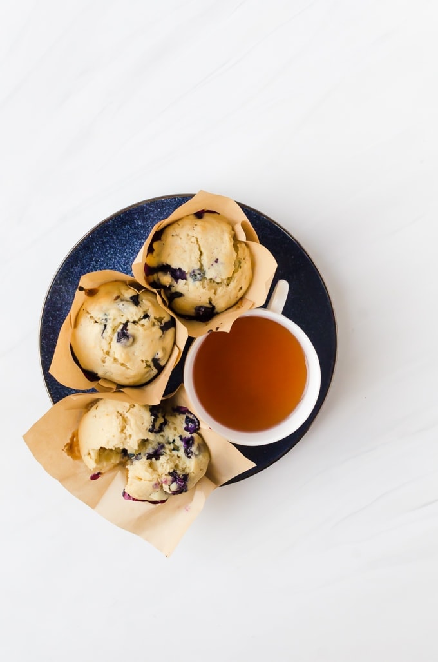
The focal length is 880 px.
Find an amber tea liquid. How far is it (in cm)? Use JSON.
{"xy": [250, 374], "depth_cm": 60.3}
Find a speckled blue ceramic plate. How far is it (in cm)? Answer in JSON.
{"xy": [127, 247], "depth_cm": 59.7}
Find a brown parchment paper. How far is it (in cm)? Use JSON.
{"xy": [114, 481], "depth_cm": 57.9}
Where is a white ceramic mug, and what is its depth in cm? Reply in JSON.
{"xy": [305, 398], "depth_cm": 57.3}
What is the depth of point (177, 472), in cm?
56.5
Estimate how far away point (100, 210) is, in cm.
63.7
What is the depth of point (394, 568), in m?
0.647
